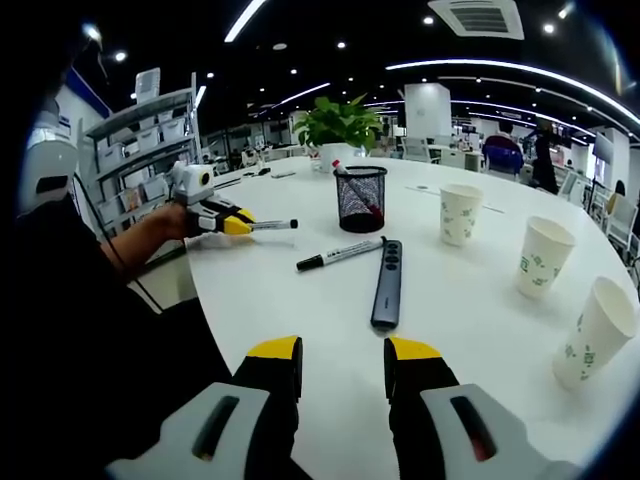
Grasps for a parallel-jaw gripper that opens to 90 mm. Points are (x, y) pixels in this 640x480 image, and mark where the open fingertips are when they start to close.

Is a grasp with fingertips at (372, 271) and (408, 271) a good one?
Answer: Yes

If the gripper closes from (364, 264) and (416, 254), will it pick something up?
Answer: Yes

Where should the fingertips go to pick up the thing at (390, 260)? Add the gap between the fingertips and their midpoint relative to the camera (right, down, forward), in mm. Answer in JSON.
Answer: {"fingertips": [[371, 270], [410, 270]], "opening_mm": 47, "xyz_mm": [66, 32, 248]}

